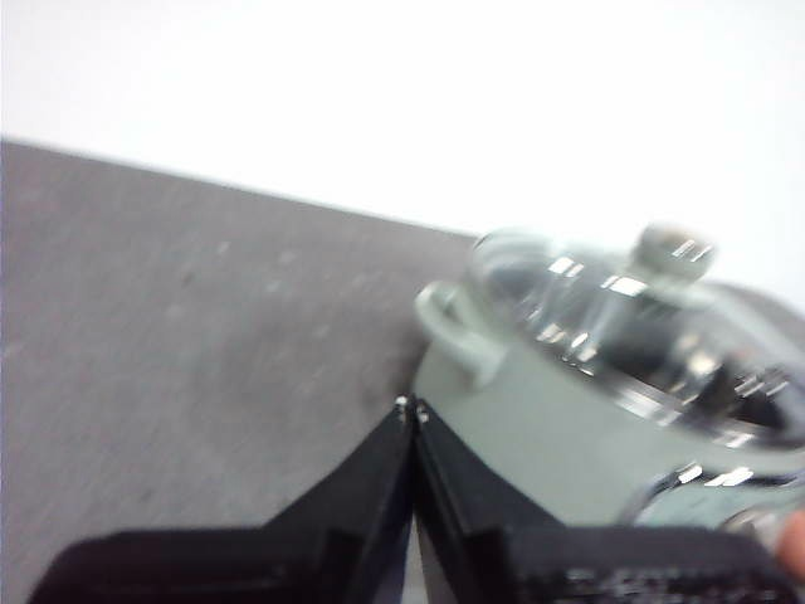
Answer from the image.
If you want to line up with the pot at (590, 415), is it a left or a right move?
right

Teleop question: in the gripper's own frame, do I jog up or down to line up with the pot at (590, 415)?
down

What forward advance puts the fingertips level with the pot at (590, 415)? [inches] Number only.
5.3

